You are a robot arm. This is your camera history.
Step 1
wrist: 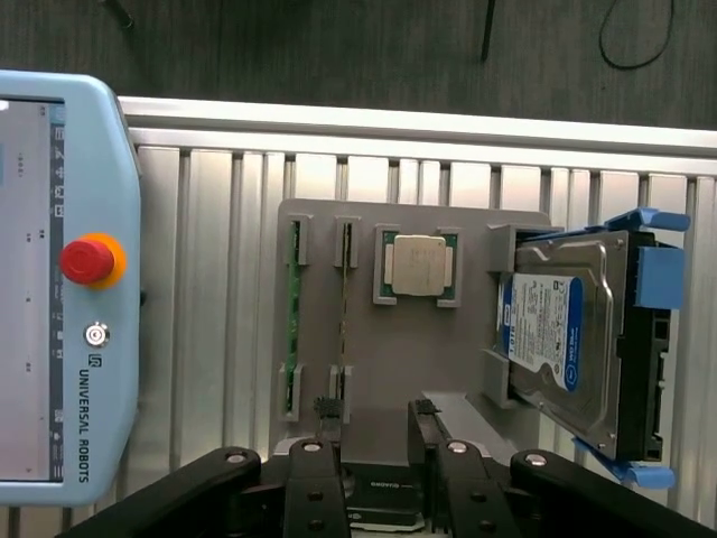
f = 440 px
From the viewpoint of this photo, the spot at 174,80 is forty-six inches away.
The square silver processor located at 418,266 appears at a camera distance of thirteen inches.
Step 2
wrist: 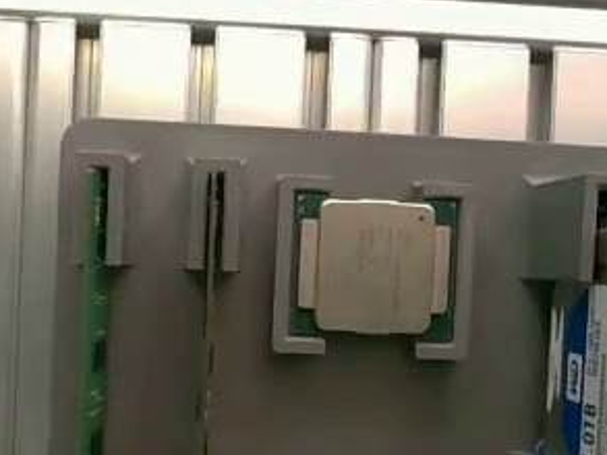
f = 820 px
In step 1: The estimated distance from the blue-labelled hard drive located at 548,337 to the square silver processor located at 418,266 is four inches.
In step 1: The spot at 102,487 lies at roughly twelve inches from the camera.
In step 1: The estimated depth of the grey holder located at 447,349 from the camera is thirteen inches.
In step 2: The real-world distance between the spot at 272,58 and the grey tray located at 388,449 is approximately six inches.
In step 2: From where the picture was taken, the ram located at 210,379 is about eleven inches away.
